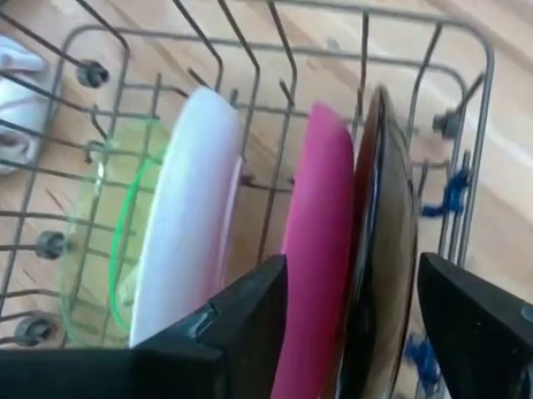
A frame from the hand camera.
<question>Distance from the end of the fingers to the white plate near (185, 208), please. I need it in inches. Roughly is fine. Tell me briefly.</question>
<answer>Measured at the fingertips, my distance to the white plate near (185, 208) is 3 in.</answer>
